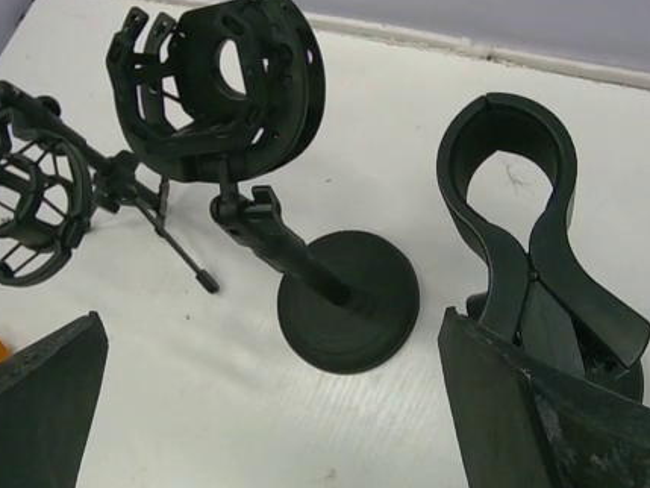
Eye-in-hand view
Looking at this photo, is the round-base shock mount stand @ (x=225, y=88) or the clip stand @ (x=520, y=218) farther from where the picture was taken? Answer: clip stand
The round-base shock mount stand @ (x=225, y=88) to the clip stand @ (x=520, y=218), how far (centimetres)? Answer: 23.5
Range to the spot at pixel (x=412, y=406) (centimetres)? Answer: 41.4
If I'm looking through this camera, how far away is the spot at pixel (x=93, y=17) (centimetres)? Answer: 69.7
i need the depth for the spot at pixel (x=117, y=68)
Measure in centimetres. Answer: 27.6
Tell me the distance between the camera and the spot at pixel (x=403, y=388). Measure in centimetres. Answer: 42.0
